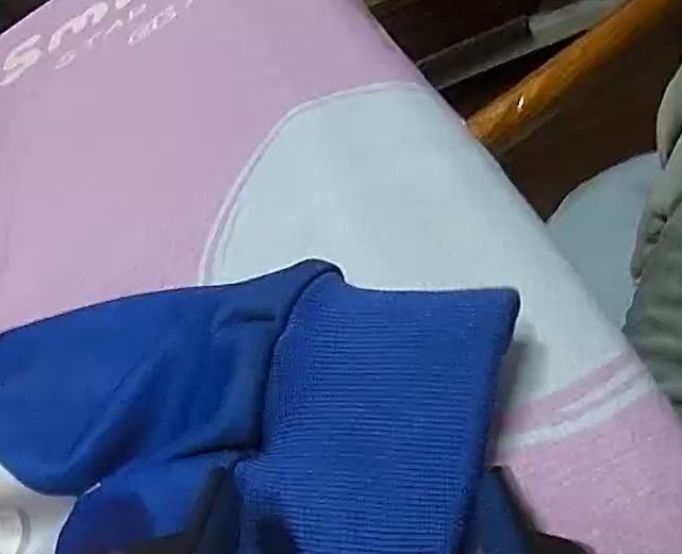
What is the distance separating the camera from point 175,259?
0.23m

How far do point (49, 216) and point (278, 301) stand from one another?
0.644ft

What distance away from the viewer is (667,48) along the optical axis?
0.41 meters

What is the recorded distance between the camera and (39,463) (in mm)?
158

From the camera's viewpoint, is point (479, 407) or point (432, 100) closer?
point (479, 407)

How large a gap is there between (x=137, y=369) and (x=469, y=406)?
86 millimetres

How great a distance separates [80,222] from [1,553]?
6.32 inches

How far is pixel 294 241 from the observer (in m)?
0.21

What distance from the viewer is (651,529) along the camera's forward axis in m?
0.12

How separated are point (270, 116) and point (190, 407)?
0.15m

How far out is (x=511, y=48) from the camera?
133.8cm

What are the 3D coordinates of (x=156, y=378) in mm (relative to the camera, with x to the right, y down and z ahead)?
(-46, 25, 158)

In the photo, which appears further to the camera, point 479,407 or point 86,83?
point 86,83

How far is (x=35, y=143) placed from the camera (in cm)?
37.9

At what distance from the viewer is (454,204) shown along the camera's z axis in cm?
19.1

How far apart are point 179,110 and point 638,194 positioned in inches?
12.69

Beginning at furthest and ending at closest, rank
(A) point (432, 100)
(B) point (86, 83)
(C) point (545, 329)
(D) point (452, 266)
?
(B) point (86, 83)
(A) point (432, 100)
(D) point (452, 266)
(C) point (545, 329)

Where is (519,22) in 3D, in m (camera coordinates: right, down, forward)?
(0.382, -0.557, 1.309)

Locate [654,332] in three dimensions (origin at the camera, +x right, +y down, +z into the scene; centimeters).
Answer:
(13.0, 2.1, 24.9)

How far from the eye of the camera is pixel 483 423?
12.7cm

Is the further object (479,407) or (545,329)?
(545,329)

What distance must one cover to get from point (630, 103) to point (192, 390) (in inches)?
16.00

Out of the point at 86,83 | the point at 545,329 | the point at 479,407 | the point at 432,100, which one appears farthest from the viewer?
the point at 86,83
